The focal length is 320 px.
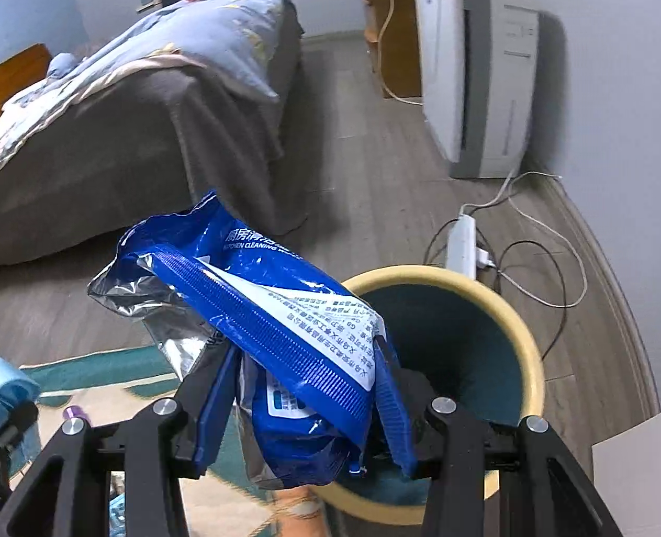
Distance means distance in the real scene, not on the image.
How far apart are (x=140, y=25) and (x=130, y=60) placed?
129.2 cm

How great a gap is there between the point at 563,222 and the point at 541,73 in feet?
1.337

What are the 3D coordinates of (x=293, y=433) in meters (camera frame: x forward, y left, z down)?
(0.092, 0.011, 0.052)

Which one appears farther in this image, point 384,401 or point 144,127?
point 144,127

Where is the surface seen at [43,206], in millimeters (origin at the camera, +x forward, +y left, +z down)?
(657, 847, -187)

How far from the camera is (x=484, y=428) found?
71 millimetres

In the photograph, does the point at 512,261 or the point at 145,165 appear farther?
the point at 512,261

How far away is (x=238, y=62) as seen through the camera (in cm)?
53.8

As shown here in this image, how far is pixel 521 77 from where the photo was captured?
1.951 feet

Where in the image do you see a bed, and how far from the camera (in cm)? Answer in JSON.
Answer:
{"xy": [142, 98], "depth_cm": 48.3}

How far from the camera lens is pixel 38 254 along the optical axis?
2.685 feet

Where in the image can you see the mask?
(3, 386)

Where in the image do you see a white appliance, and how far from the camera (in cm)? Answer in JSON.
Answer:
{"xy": [477, 67], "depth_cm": 59.8}

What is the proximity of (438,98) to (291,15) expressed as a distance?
1.273m

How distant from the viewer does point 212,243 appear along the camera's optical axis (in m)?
0.153

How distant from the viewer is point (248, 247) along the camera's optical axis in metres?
0.154

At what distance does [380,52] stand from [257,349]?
139.8 centimetres

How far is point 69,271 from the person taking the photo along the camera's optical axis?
0.841 metres

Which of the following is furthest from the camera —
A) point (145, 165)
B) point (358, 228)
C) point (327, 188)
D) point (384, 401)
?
point (327, 188)

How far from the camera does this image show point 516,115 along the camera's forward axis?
681mm
